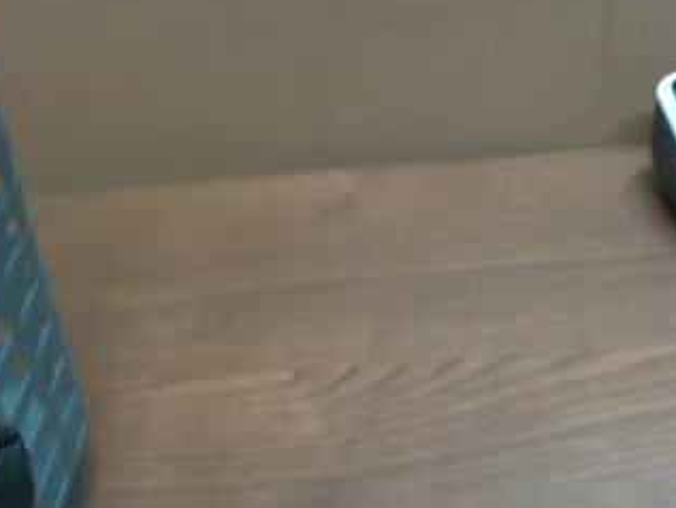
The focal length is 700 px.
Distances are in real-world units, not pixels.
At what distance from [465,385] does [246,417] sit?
133 mm

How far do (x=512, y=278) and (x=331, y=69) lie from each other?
0.254 metres

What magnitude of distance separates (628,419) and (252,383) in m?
0.225

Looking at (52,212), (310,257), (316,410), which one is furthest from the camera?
(52,212)

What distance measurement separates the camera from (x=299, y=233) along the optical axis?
1.876 feet

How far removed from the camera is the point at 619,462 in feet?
1.183

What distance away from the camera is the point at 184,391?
0.447m

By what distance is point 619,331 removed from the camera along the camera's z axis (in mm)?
434

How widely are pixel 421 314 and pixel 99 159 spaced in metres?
0.381

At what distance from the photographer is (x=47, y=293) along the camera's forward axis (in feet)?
1.080

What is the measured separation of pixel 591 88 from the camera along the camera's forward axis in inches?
23.46

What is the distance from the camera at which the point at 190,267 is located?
0.556m

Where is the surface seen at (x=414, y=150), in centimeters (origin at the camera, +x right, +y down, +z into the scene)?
(7.3, -9.8, 64.7)

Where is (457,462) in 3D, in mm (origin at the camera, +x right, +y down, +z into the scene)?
(65, 112, 376)

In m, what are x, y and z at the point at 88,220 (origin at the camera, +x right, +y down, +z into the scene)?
(-0.223, -0.030, 0.637)

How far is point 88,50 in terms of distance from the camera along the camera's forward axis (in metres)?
0.622

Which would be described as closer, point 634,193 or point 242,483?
point 242,483

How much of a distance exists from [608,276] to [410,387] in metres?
0.169

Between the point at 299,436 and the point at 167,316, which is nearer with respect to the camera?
the point at 299,436

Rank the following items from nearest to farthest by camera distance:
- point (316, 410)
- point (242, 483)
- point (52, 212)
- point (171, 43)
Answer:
point (242, 483)
point (316, 410)
point (171, 43)
point (52, 212)

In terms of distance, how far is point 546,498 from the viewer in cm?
35.0

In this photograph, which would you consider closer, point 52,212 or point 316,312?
point 316,312

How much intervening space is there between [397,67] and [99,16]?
10.34 inches
